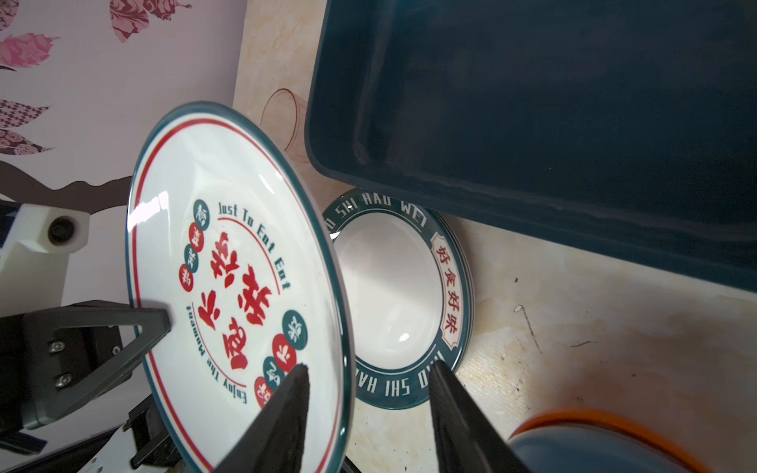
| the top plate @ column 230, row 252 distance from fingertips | 10 centimeters. |
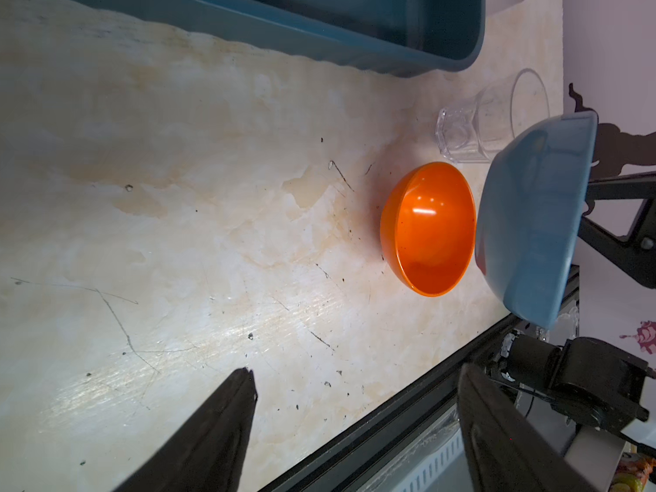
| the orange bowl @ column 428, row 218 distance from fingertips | 23 centimeters. |
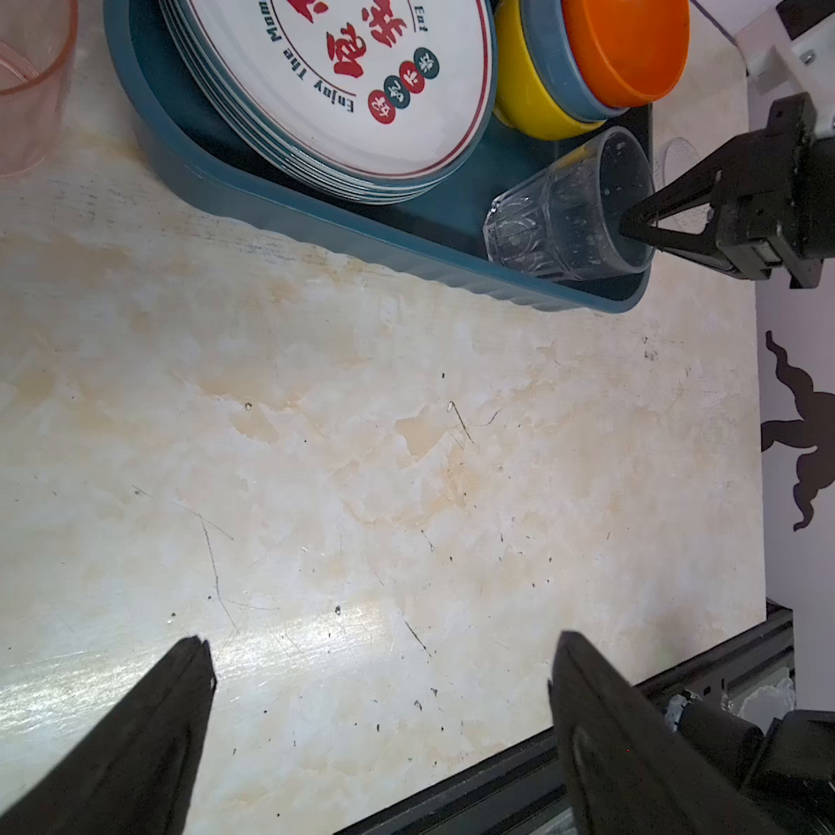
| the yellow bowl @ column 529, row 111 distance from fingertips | 34 centimeters. |
